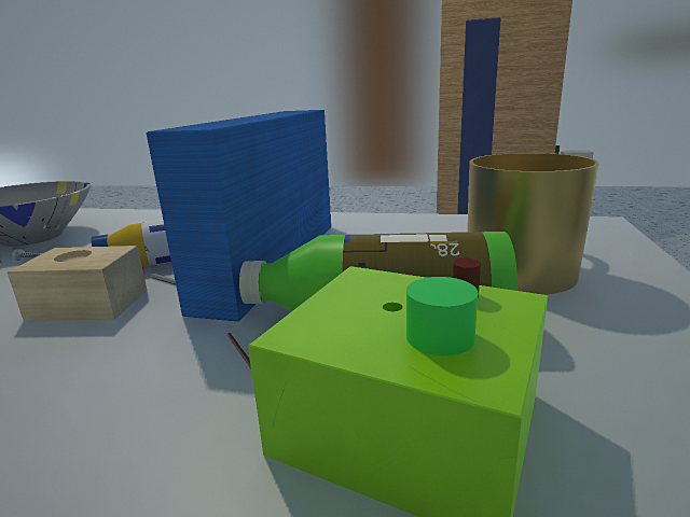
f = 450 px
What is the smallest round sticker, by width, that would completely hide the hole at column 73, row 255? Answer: 27 millimeters.
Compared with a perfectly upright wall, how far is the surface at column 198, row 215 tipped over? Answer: 0°.
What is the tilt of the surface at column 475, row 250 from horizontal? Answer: 32°.
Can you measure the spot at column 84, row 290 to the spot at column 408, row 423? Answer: 279 millimeters.
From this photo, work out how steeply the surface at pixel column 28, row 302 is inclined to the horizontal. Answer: 90°.
